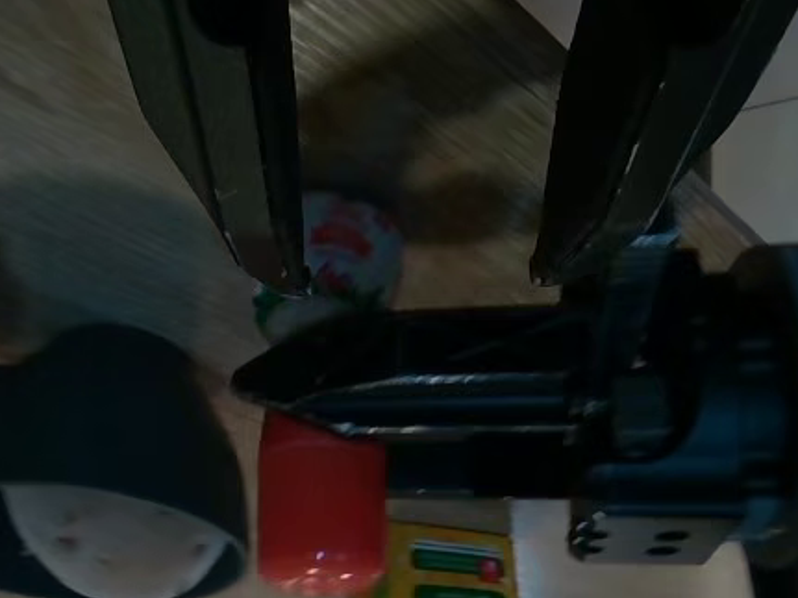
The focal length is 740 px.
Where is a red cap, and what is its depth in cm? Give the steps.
Position in the image: (321, 495)
Edge pixels: (322, 430), (322, 595)
Apparent size = 595 - 430 = 165 px
Physical size ~ 3.5 cm
Distance = focal length * physical size / apparent size = 740 * 3.5 / 165 = 15.7 cm
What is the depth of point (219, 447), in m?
0.222
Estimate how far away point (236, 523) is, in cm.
21.0
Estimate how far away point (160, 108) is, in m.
0.072
